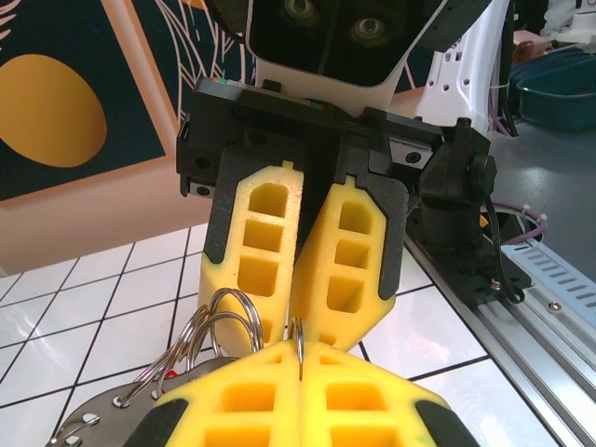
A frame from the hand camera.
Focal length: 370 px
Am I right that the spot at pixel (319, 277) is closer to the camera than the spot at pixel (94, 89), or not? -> Yes
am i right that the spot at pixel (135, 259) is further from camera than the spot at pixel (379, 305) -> Yes
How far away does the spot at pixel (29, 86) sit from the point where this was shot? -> 58.2 cm
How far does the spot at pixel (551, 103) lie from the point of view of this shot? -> 65.8 cm
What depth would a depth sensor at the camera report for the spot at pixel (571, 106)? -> 63.5 cm
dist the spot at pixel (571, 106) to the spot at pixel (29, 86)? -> 90.7 cm
